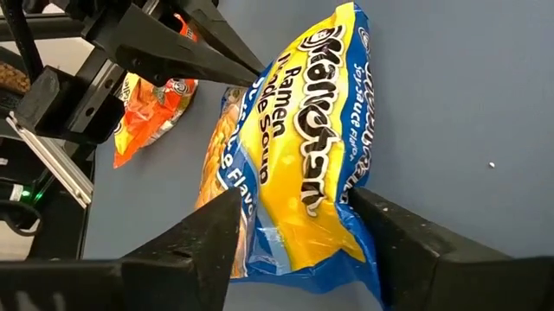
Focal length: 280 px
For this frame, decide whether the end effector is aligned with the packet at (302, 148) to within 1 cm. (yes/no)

No

